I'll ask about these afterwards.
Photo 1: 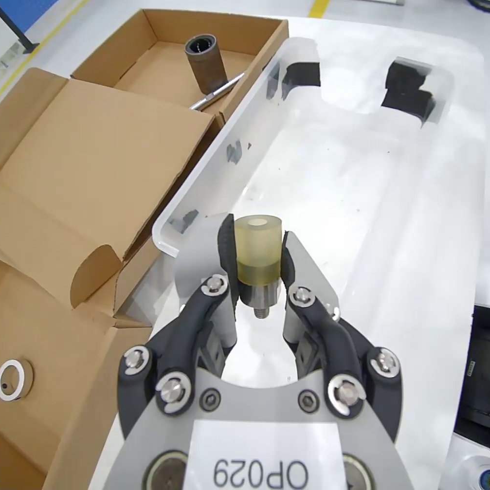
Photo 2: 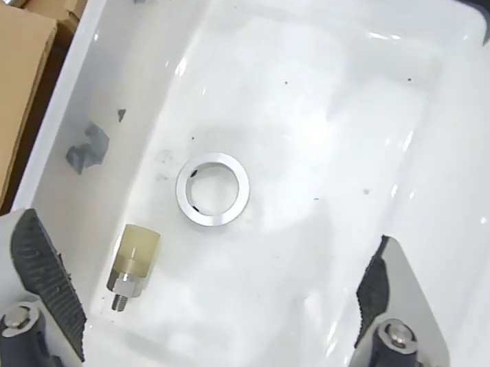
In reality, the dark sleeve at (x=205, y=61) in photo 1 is 2 inches wide.
